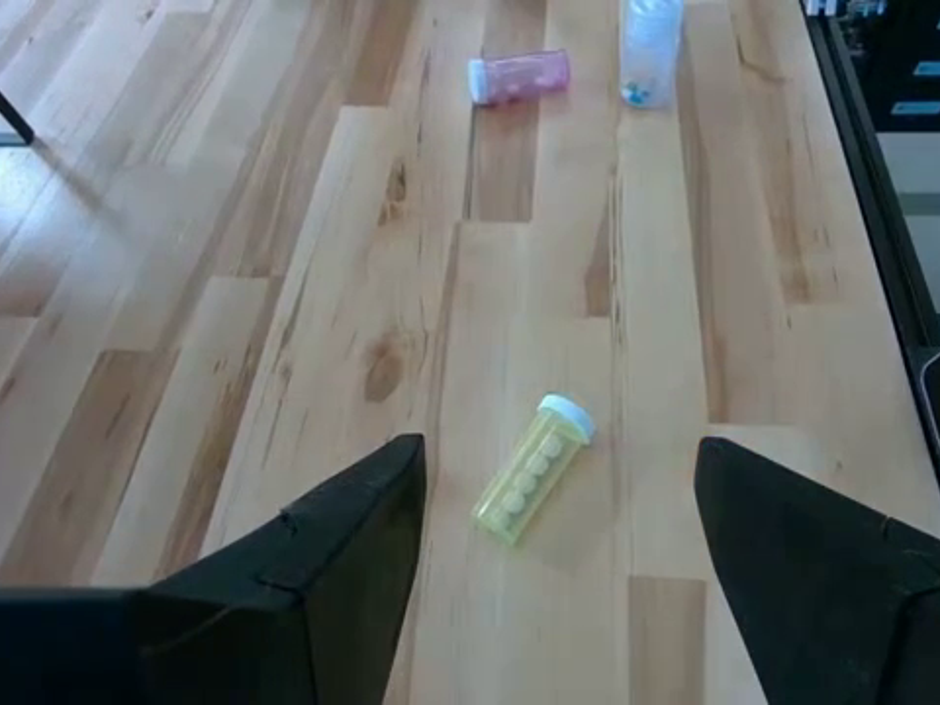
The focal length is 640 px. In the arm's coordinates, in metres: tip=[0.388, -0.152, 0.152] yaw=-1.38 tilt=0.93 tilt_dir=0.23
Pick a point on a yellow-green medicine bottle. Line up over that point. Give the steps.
Yellow-green medicine bottle: at (561, 429)
Going straight down, the gripper lands at: (565, 637)
Error right in the picture ~ 0.001 m
Error up in the picture ~ 0.087 m
Picture right, in the arm's axes = (cos(yaw), sin(yaw)) = (cos(-1.38), sin(-1.38)) = (0.190, -0.982)
Picture up, in the arm's axes = (-sin(yaw), cos(yaw)) = (0.982, 0.190)
Move = error right * picture right + error up * picture up = 0.001 * (0.190, -0.982) + 0.087 * (0.982, 0.190) = (0.086, 0.016) m
Target = tip + move = (0.388, -0.152) + (0.086, 0.016) = (0.474, -0.136) m
Distance to move = sqrt(0.086**2 + 0.016**2) = 0.087 m
Already lined up (within 0.02 m)? 0.087 >= 0.02, so no
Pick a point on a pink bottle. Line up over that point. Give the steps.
Pink bottle: at (508, 79)
Going straight down, the gripper lands at: (565, 637)
Error right in the picture ~ -0.024 m
Error up in the picture ~ 0.322 m
Picture right, in the arm's axes = (cos(yaw), sin(yaw)) = (cos(-1.38), sin(-1.38)) = (0.190, -0.982)
Picture up, in the arm's axes = (-sin(yaw), cos(yaw)) = (0.982, 0.190)
Move = error right * picture right + error up * picture up = -0.024 * (0.190, -0.982) + 0.322 * (0.982, 0.190) = (0.312, 0.085) m
Target = tip + move = (0.388, -0.152) + (0.312, 0.085) = (0.700, -0.067) m
Distance to move = sqrt(0.312**2 + 0.085**2) = 0.323 m
Already lined up (within 0.02 m)? 0.323 >= 0.02, so no
